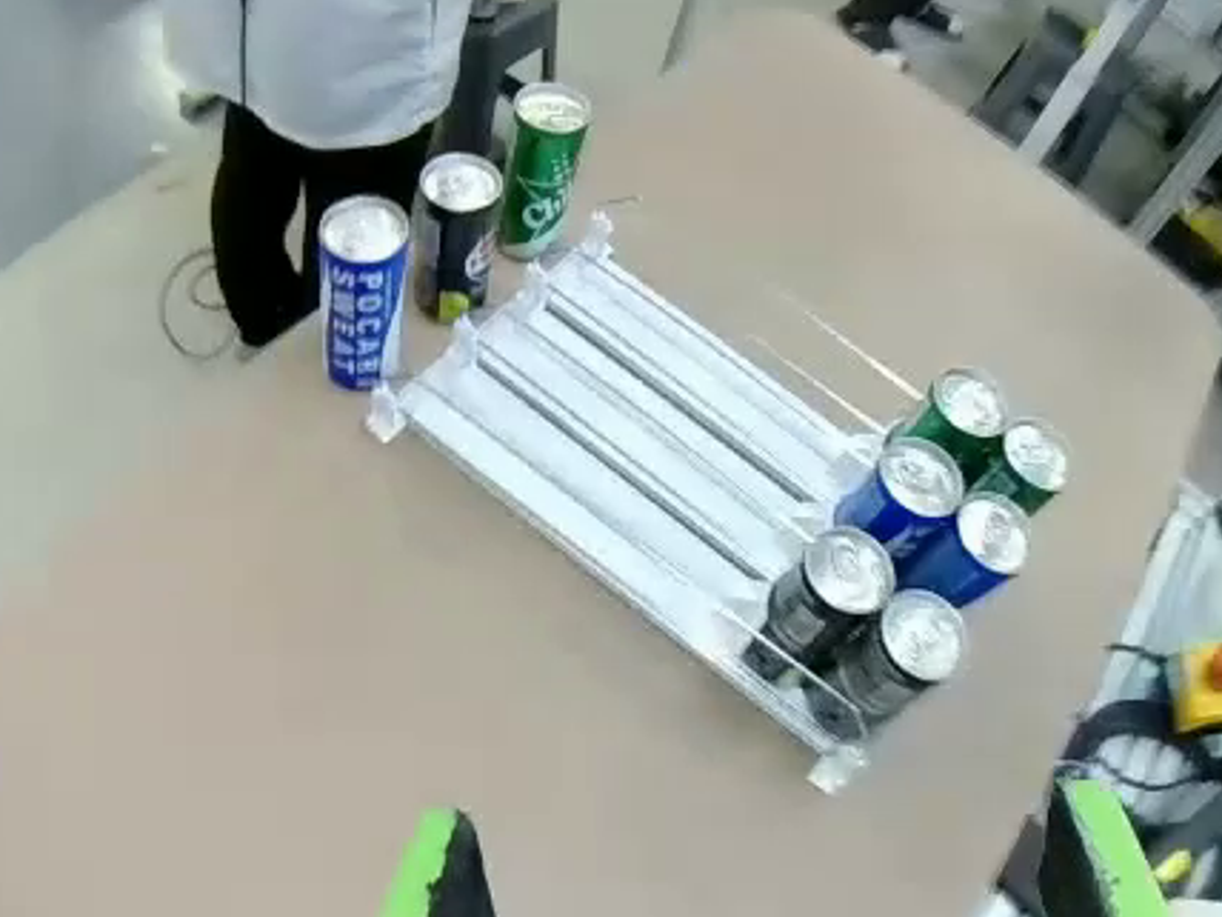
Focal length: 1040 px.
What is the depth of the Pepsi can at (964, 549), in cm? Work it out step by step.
True span ≈ 4.5 cm
Edge pixels: (942, 529), (1001, 582)
Span in pixels = sqrt((1001 - 942)^2 + (582 - 529)^2) = 79 px
Distance = focal length * true span / span in pixels = 1040 * 4.5 / 79 = 59.2 cm
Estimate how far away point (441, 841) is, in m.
0.128
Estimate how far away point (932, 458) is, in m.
0.581
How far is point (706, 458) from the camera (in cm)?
70.5
